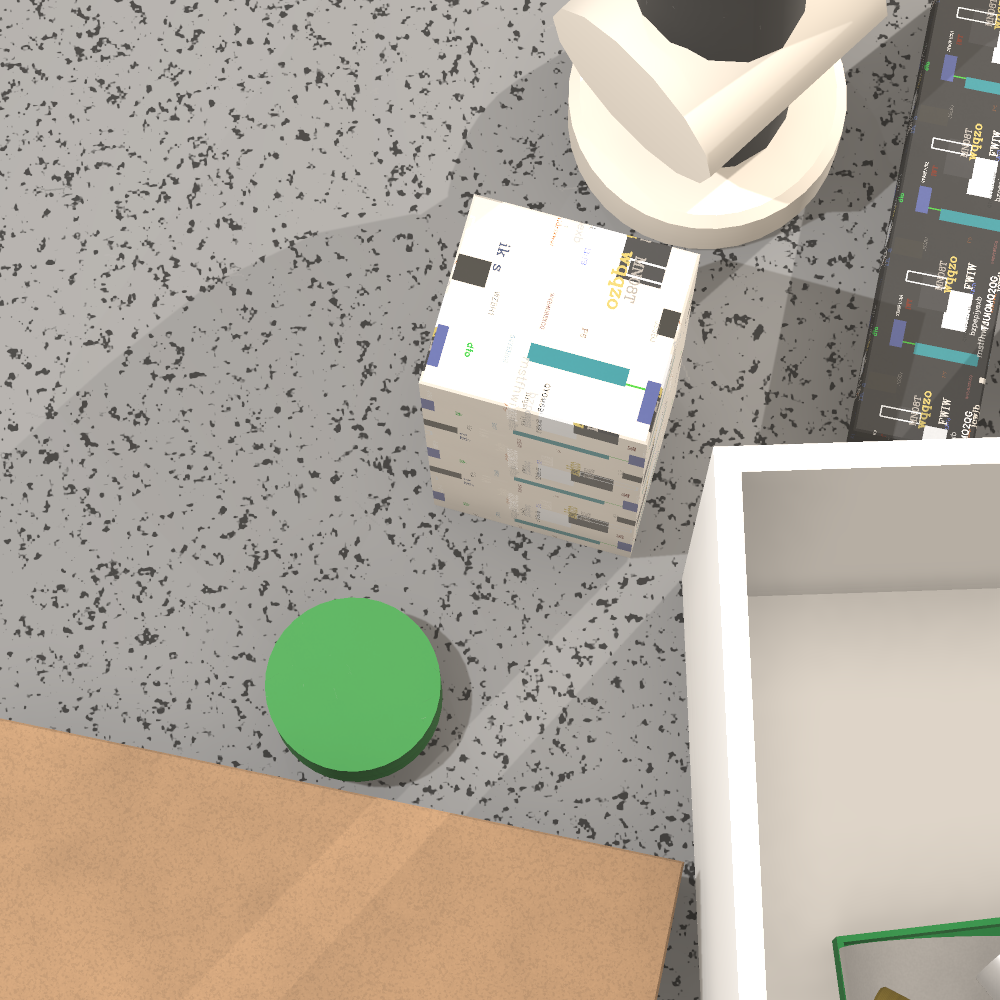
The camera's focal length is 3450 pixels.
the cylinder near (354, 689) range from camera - 124 centimeters
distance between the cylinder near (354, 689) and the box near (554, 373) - 19 centimeters
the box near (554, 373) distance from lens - 109 centimeters
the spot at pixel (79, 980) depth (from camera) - 120 centimeters
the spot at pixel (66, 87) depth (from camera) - 131 centimeters
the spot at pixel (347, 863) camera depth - 120 centimeters
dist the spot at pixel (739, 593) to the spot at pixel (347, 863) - 22 centimeters
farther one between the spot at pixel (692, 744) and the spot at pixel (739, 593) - the spot at pixel (692, 744)
